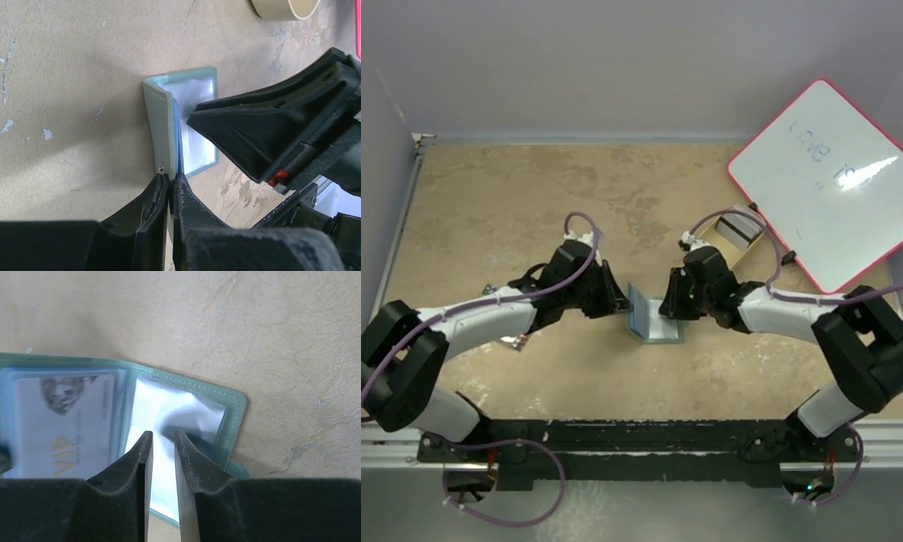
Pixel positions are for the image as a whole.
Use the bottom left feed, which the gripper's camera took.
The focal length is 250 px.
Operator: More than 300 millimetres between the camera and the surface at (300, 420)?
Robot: No
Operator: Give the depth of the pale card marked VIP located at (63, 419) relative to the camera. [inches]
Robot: About 5 inches
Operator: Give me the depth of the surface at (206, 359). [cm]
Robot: About 14 centimetres
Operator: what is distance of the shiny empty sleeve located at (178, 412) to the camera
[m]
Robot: About 0.15 metres
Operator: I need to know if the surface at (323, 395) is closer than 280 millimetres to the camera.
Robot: Yes
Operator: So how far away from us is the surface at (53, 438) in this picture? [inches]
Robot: About 5 inches
